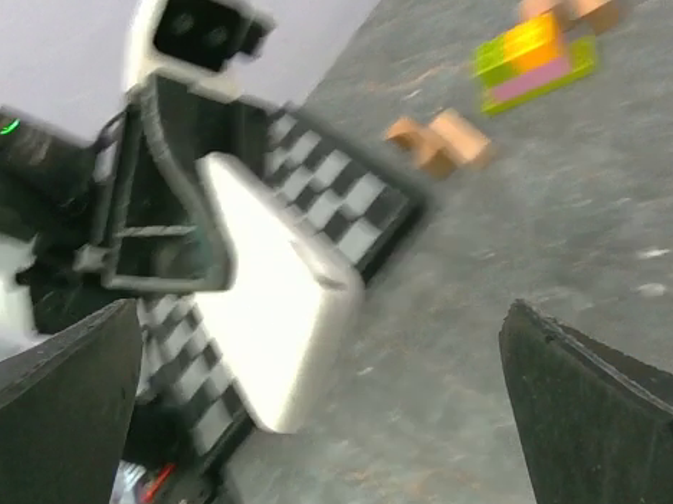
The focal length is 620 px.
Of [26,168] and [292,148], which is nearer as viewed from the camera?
[26,168]

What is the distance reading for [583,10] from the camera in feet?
1.580

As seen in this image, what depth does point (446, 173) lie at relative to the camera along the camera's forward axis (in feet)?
1.759

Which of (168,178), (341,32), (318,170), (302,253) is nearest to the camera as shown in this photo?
(302,253)

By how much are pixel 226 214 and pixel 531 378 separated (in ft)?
0.458

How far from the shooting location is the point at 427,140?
53.6cm

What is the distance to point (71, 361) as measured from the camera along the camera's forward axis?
107 mm

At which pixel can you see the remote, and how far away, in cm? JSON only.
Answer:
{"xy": [279, 292], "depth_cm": 18.8}

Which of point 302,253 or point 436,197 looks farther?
point 436,197

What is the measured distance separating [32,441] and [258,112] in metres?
0.232

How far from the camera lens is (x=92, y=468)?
4.60 inches

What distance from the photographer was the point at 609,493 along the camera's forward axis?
0.094 meters

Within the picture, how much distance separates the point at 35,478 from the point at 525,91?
48.2cm

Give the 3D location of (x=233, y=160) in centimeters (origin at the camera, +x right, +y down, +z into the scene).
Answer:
(-4.4, -4.0, 26.7)

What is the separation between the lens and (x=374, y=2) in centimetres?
77.8

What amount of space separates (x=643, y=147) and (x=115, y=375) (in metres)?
0.396

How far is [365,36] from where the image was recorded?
74.0 cm

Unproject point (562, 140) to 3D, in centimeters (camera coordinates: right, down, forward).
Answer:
(17.0, -8.4, 46.7)
